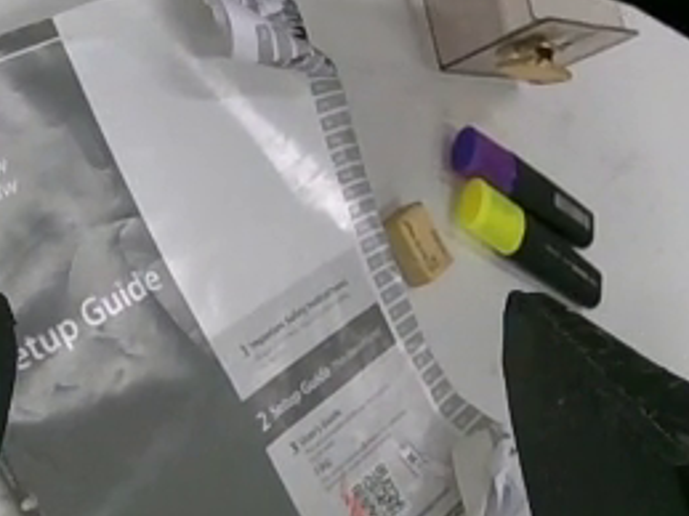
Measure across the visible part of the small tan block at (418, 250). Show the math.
Actual span: about 3.7 cm
Edges: (397, 207), (434, 281)
Span in pixels = sqrt((434 - 397)^2 + (281 - 207)^2) = 83 px
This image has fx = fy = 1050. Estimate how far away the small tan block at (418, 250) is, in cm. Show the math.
Depth = focal length * actual span / span in pixels = 1050 * 3.7 / 83 = 46.8 cm
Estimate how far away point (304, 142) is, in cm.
40.8
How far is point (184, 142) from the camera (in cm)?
38.3
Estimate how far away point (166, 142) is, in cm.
37.9
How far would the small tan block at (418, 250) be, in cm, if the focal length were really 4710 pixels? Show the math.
Depth = focal length * actual span / span in pixels = 4710 * 3.7 / 83 = 210.0 cm
